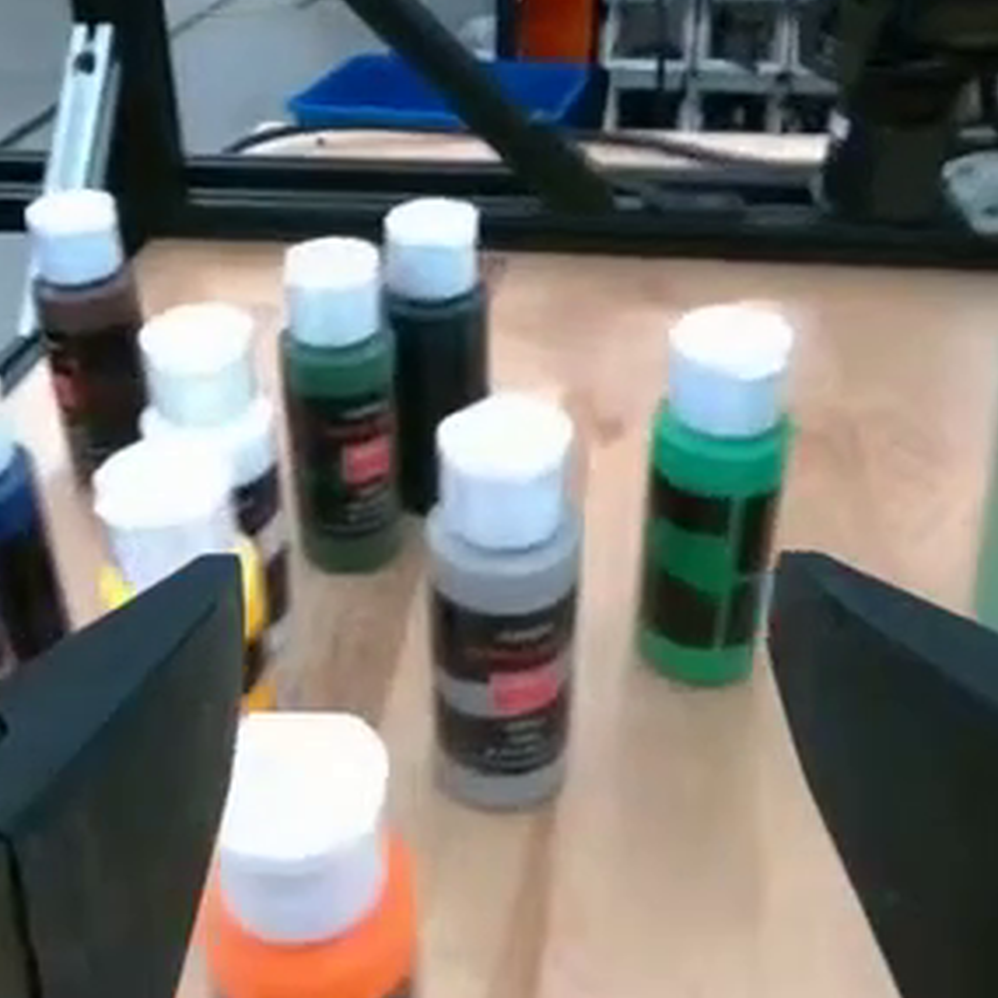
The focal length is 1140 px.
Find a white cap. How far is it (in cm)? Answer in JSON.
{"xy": [306, 796], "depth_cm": 15.4}
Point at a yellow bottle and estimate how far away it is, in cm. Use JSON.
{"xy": [166, 481], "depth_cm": 22.6}
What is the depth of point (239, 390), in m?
0.281
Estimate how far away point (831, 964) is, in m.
0.236
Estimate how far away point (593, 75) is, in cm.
215.7
